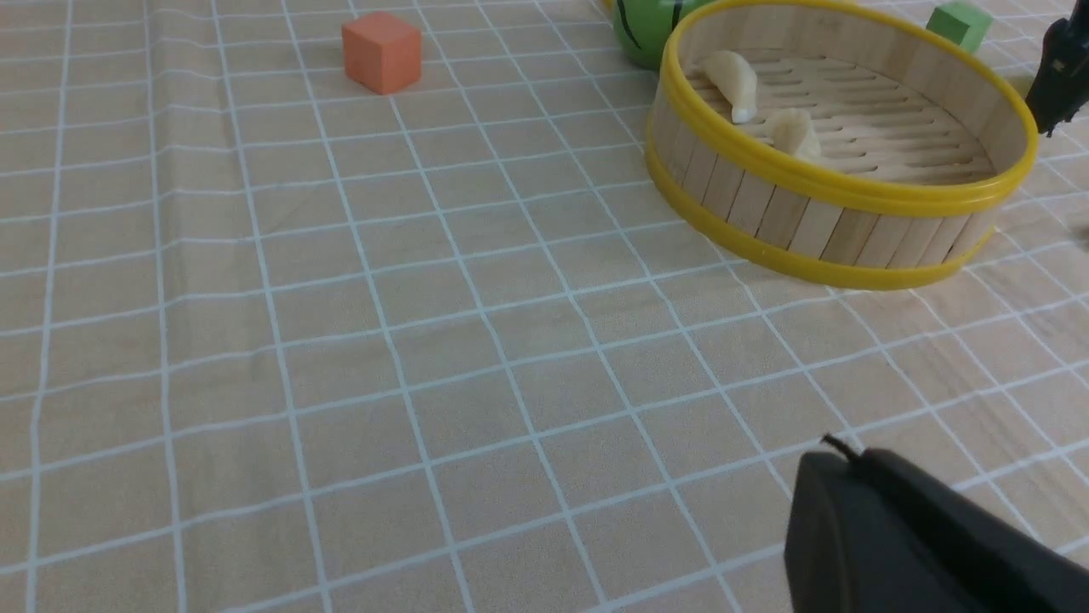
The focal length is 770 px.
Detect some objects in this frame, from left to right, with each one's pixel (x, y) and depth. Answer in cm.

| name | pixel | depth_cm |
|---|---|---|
| orange block | [382, 51] | 47.9 |
| white object | [732, 74] | 49.2 |
| white object | [790, 131] | 45.0 |
| round wooden tray | [922, 143] | 49.5 |

